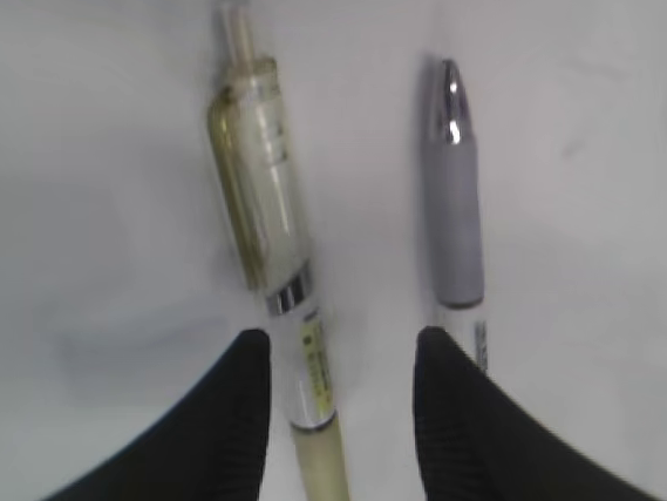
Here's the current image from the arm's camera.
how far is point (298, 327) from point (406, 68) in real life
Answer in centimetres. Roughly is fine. 6 centimetres
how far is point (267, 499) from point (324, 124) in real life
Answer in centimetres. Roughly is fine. 10 centimetres
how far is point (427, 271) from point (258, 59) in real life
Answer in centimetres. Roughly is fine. 6 centimetres
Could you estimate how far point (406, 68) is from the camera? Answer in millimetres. 120 millimetres
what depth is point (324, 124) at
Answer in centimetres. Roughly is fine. 12 centimetres
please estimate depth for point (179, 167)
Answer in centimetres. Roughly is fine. 12 centimetres
